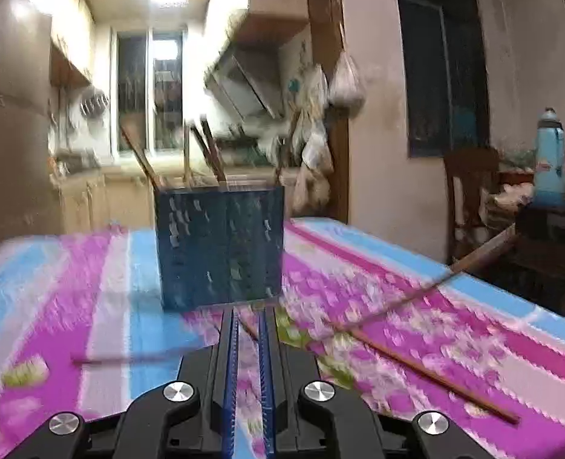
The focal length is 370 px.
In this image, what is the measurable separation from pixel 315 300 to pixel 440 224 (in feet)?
5.918

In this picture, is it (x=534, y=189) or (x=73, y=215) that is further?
(x=73, y=215)

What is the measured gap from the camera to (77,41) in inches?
90.88

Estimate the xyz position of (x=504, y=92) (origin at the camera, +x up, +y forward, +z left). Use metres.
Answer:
(0.899, 2.076, -1.528)

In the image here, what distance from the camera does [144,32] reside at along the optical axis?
3286 mm

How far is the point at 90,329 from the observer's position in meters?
0.343

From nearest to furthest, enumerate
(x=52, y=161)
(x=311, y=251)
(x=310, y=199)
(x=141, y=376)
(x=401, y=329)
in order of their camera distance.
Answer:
(x=141, y=376) < (x=401, y=329) < (x=311, y=251) < (x=310, y=199) < (x=52, y=161)

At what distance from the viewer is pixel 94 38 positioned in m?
3.013

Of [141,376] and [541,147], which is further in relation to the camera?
[541,147]

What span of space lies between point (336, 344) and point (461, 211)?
194.3 cm

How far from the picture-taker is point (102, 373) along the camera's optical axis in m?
0.270

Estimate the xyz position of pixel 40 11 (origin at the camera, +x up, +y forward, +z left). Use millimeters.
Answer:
(787, 955, 848)

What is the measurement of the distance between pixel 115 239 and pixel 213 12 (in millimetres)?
2657

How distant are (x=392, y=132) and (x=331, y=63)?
46.0 cm

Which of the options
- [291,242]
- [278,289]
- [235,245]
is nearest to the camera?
[235,245]

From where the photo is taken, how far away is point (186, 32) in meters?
3.415

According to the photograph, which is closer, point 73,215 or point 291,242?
point 291,242

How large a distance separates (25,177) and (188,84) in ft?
9.526

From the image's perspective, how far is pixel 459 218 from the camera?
2007 mm

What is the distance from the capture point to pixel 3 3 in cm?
69.6

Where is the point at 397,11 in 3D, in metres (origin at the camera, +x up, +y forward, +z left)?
(1.161, 1.694, -0.649)

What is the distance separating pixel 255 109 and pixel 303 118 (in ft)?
2.399

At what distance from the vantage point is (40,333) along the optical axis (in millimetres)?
320
